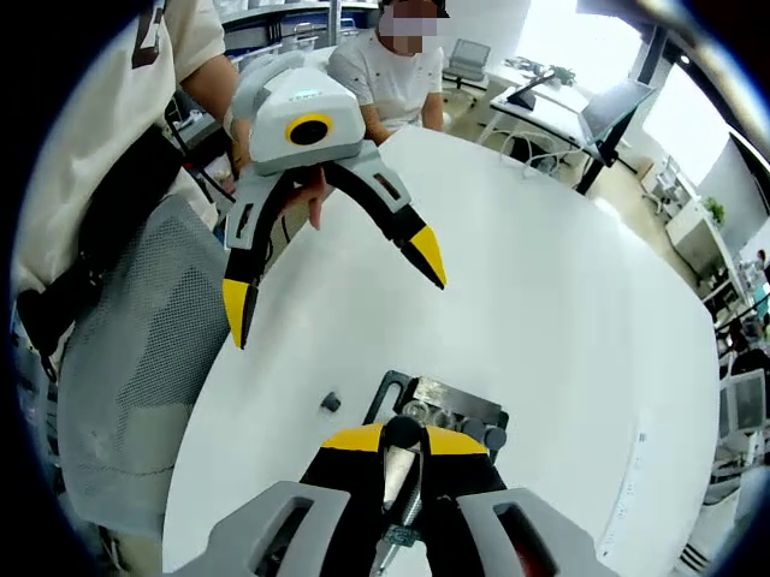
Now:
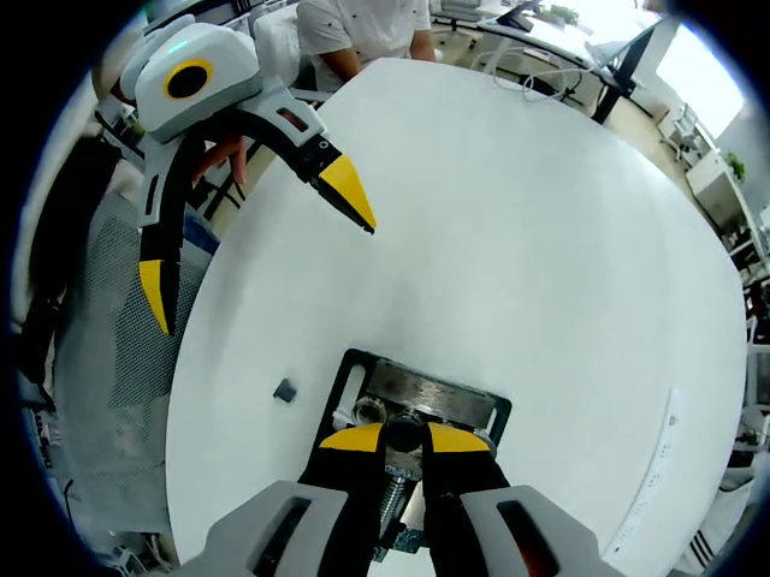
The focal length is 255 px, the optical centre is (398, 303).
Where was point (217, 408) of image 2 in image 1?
[257, 413]
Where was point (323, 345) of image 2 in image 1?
[368, 364]
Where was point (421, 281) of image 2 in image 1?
[446, 321]
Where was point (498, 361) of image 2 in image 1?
[501, 382]
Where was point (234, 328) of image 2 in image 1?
[284, 345]
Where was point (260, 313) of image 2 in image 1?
[312, 334]
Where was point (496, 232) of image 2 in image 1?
[499, 288]
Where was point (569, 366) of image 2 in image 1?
[553, 388]
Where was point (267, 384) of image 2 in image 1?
[315, 395]
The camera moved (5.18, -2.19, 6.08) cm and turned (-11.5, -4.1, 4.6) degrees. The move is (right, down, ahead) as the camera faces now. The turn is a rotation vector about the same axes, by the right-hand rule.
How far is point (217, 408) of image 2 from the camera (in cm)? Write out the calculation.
In image 1: (257, 413)
Lens distortion: too large to triangulate
Estimated depth ≈ 18.2 cm
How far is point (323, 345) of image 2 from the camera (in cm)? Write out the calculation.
In image 1: (368, 364)
Lens distortion: small
With the camera's turn undone = (368, 364) rotated by (11.5, 4.1, -4.6) degrees = (390, 313)
Shift in x = 390 - 323 = 67 px
Pixels from centre = 390 - 398 = -8 px
Depth = (focal length · move right - pixels from centre · move ahead) / shift = (255 · 5.18 - (-8) · 6.08) / 67 = (1320.9 - (-48.64)) / 67 = 1369.54 / 67 = 20.4 cm
